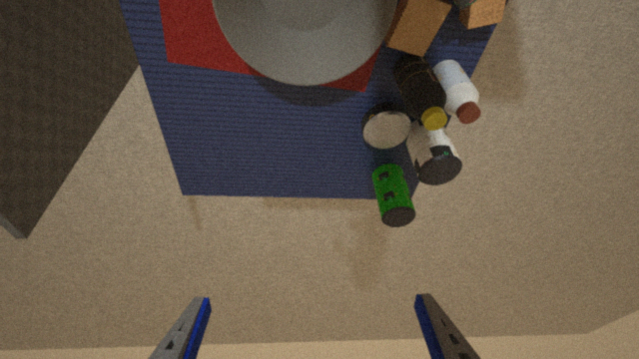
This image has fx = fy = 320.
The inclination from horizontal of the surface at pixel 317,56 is 55°.
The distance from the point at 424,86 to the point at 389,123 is 12.5 cm.
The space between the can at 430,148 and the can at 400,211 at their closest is 5.5 cm.
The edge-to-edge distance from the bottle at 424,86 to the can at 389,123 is 3.5 cm.
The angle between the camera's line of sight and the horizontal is 42°.
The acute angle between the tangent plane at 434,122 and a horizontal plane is 0°.
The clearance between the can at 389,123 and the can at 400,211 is 7.0 cm.
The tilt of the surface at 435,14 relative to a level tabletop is 0°.
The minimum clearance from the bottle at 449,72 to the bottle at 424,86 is 0.8 cm.
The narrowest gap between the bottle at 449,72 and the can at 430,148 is 5.7 cm.
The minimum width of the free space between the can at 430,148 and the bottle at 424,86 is 7.6 cm.
